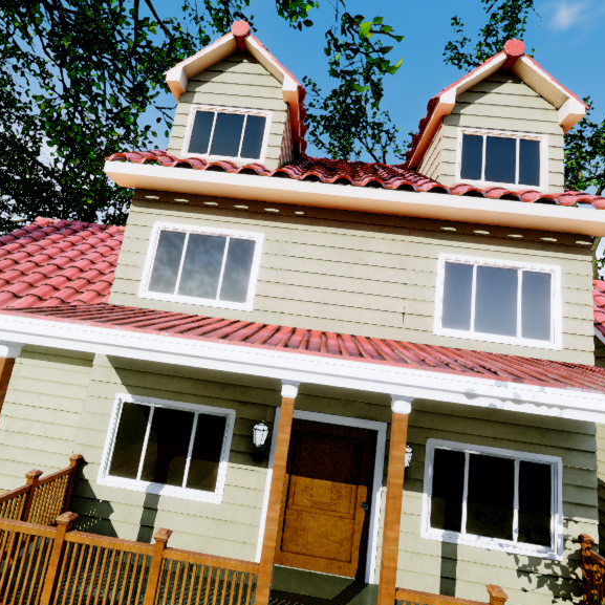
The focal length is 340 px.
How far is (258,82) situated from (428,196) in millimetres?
3962

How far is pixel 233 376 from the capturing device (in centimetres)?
546

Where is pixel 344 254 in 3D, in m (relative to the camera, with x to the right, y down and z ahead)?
(0.72, -0.83, 5.77)

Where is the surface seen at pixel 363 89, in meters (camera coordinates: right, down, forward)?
(0.94, -3.30, 5.21)

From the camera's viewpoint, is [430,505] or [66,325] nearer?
[66,325]

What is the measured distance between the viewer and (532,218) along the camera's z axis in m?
5.39

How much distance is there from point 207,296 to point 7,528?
3.66m

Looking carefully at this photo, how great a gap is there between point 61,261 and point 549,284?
10.3 m

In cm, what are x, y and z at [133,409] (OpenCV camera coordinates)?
(-277, 175, 547)

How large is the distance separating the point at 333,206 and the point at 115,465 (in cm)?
556

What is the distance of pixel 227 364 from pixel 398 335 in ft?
10.1

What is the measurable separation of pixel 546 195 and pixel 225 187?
16.8 ft

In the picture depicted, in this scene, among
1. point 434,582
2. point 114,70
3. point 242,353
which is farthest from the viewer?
point 114,70

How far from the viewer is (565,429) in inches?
203

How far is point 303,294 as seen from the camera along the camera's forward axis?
5.67 meters

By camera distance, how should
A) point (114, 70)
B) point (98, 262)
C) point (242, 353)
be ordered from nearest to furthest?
1. point (242, 353)
2. point (98, 262)
3. point (114, 70)

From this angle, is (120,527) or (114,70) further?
(114,70)

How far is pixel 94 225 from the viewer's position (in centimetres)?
1010

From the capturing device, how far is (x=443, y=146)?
19.9 feet

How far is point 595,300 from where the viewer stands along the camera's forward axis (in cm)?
851

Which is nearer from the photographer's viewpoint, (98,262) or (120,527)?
(120,527)

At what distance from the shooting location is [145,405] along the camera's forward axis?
548 centimetres

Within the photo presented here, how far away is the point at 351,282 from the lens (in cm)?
568
